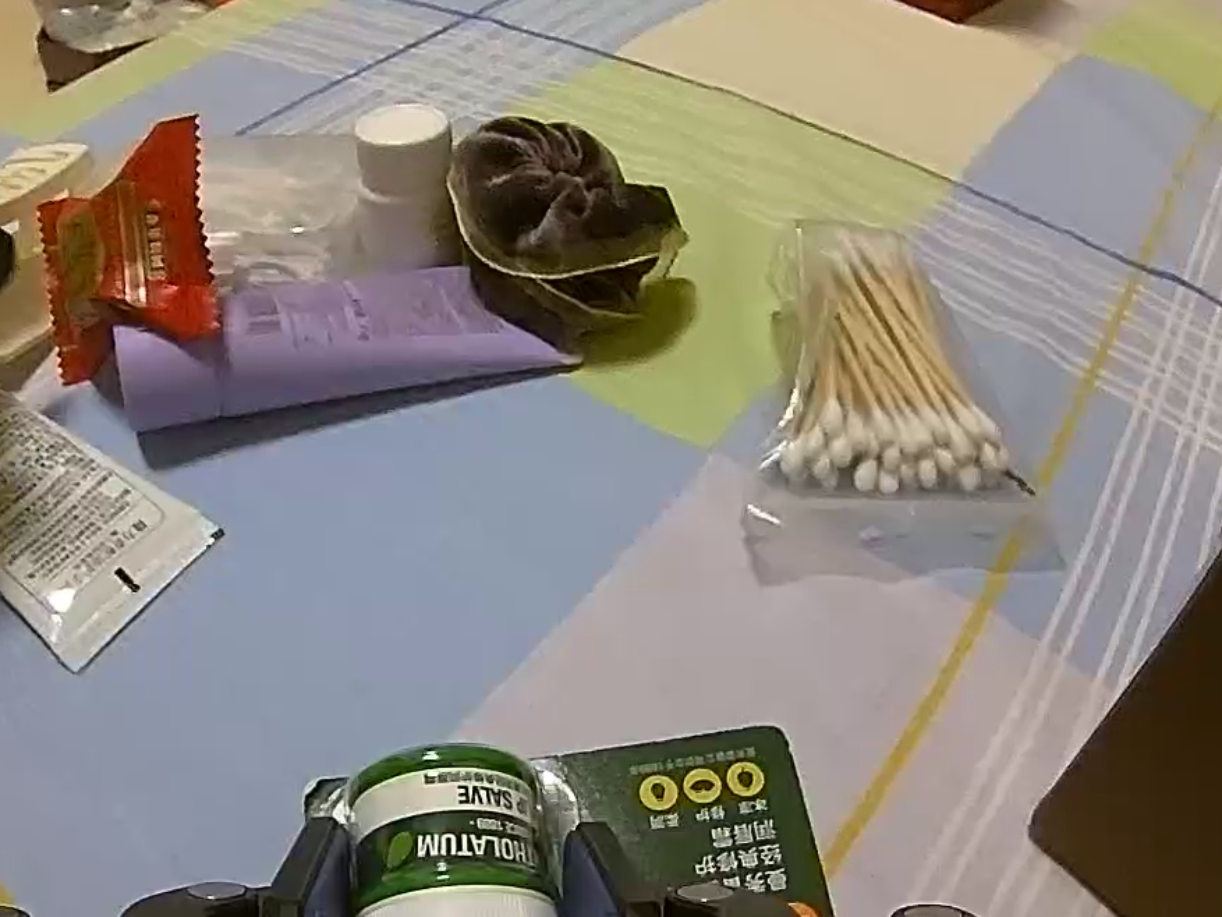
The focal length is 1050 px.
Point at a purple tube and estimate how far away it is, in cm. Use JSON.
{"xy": [351, 347], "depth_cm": 23.8}
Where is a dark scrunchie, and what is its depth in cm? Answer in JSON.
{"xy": [552, 205], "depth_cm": 23.2}
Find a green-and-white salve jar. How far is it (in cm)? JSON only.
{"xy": [454, 860], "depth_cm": 12.7}
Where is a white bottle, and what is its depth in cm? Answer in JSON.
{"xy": [396, 179], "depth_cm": 24.5}
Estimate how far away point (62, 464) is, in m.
0.228
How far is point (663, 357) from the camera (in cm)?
25.0
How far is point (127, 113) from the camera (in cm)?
37.0
